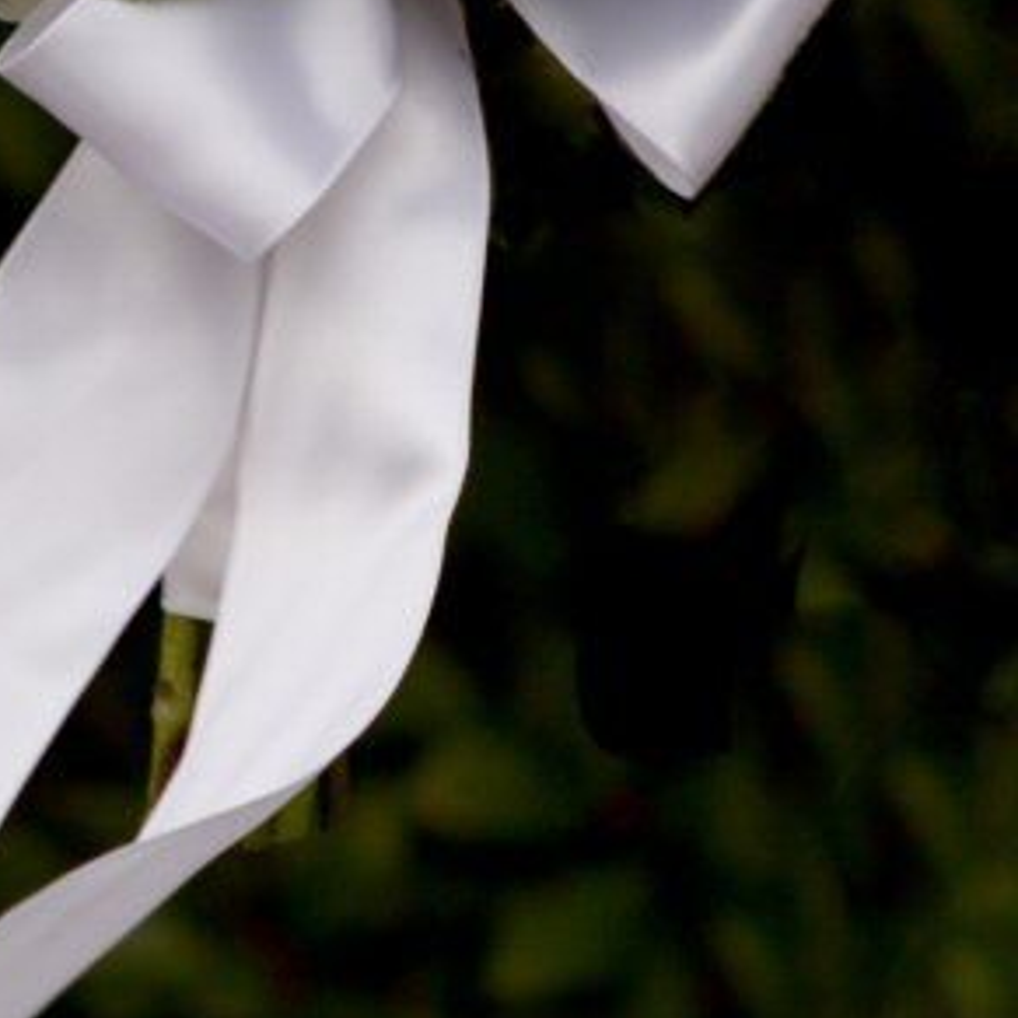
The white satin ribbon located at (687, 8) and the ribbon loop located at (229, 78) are 0.10 meters apart.
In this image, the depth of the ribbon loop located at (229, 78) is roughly 1.20 meters.
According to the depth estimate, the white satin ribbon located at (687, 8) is 1.24 meters from the camera.
